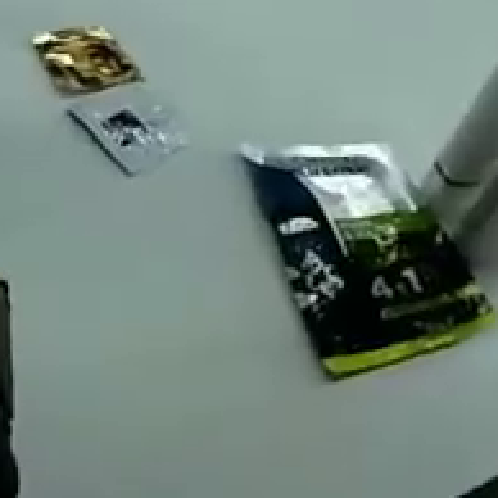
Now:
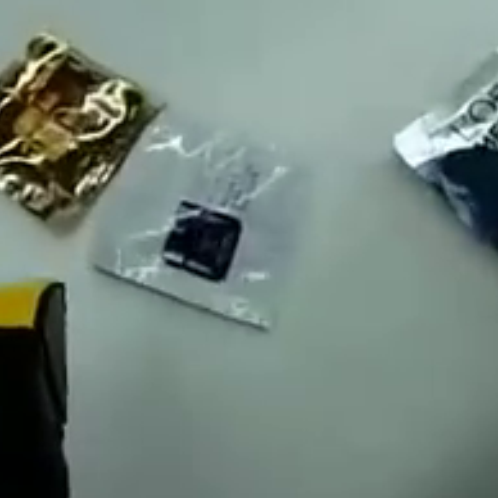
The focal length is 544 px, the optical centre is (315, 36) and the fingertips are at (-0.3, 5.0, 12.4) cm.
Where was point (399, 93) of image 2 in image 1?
[262, 133]
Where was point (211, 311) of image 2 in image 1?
[110, 155]
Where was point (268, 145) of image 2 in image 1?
[183, 120]
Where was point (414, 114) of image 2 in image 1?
[262, 142]
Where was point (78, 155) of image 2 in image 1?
[90, 78]
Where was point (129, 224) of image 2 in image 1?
[95, 106]
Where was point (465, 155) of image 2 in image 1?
[277, 170]
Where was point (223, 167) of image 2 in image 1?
[155, 112]
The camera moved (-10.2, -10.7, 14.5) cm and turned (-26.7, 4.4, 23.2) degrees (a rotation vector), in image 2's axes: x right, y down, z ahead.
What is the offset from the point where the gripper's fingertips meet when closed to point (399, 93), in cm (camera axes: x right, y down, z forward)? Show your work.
Same point in image 1: (262, 133)
Lens distortion: small
With the camera's turn undone = (262, 133) rotated by (26.7, -4.4, -23.2) degrees = (210, -97)
Parallax in y = -97 - 93 = -190 px
Pixels from centre = -97 - 36 = -133 px
Depth = (focal length × move down - pixels from centre × move ahead) / parallax = (544 × (-10.7) - (-133) × 14.5) / (-190) = (-5820.8 - (-1928.5)) / (-190) = -3892.3 / (-190) = 20.5 cm
Right of the camera = (x - centre x) × depth / focal length = (399 - 315) × 20.5 / 544 = 3.2 cm
Down from the camera = (y - centre y) × depth / focal length = (93 - 36) × 20.5 / 544 = 2.1 cm
Offset = (right, down, depth) - fingertips = (3.2, 2.1, 20.5) - (-0.3, 5.0, 12.4) = (3.5, -2.9, 8.1) cm
Between the fingers? no
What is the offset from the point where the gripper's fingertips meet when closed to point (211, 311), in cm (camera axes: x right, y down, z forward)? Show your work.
Same point in image 1: (110, 155)
Lens distortion: large, but it has little effect on this depth
With the camera's turn undone = (110, 155) rotated by (26.7, -4.4, -23.2) degrees = (81, -15)
Parallax in y = -15 - 311 = -326 px
Pixels from centre = -15 - 36 = -51 px
Depth = (focal length × move down - pixels from centre × move ahead) / parallax = (544 × (-10.7) - (-51) × 14.5) / (-326) = (-5820.8 - (-739.5)) / (-326) = -5081.3 / (-326) = 15.6 cm
Right of the camera ≈ -3.3 cm
Down from the camera ≈ 8.8 cm
Offset = (right, down, depth) - fingertips = (-3.3, 8.8, 15.6) - (-0.3, 5.0, 12.4) = (-3.0, 3.8, 3.2) cm
Between the fingers? no
